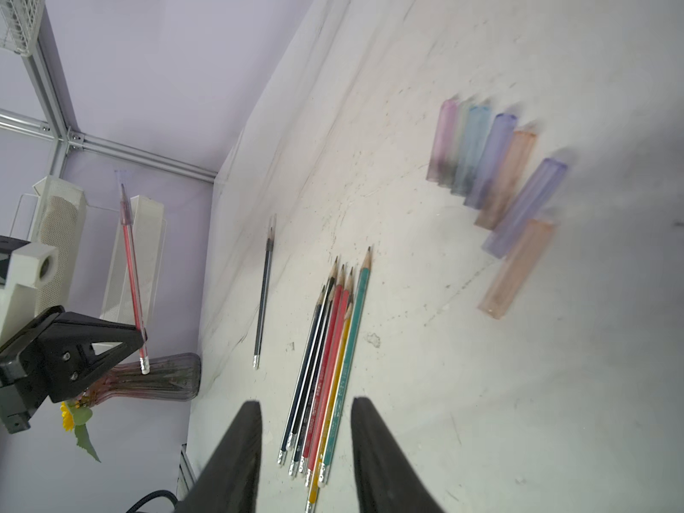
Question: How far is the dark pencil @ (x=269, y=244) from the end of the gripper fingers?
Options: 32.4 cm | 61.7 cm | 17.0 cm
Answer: 32.4 cm

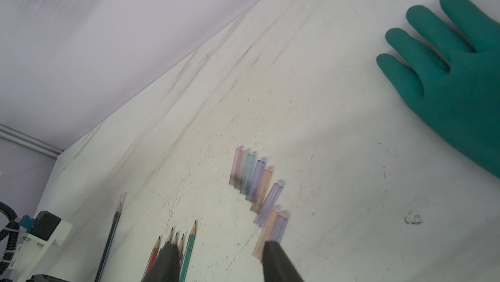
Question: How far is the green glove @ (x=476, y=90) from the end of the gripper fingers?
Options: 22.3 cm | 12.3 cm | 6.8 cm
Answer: 22.3 cm

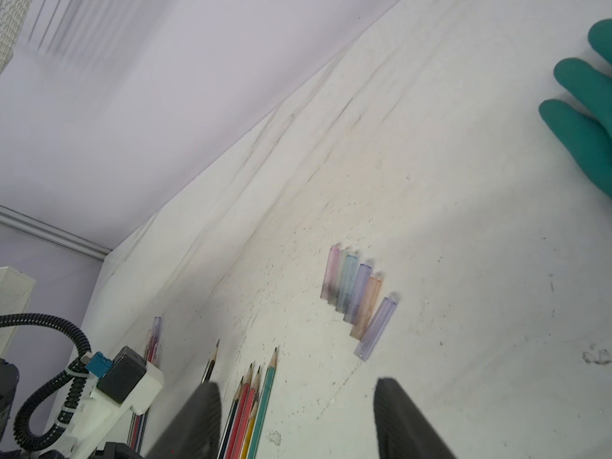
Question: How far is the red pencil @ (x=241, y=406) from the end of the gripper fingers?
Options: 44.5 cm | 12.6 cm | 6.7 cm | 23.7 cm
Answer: 23.7 cm

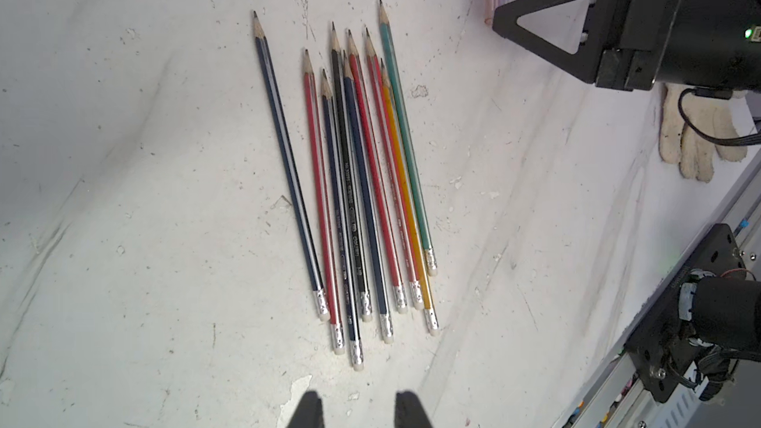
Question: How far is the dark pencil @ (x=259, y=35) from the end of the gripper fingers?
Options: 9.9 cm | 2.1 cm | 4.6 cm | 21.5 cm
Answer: 21.5 cm

